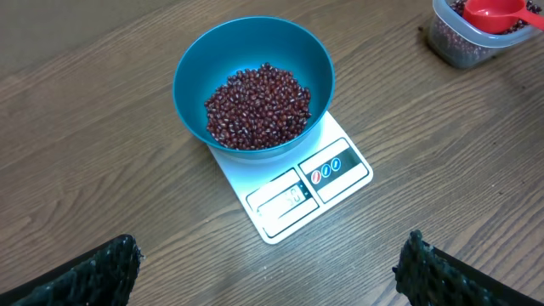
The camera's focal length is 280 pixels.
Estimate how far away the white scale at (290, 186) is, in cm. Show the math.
Physical span ≈ 15.2 cm
Edges: (239, 198), (346, 133)
Span in pixels = √((346 − 239)² + (198 − 133)²) = 125 px
Depth = focal length × physical span ÷ span in pixels = 280 × 15.2 ÷ 125 = 34.0 cm
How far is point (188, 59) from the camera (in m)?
0.30
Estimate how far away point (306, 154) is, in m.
0.34
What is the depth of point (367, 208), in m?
0.33
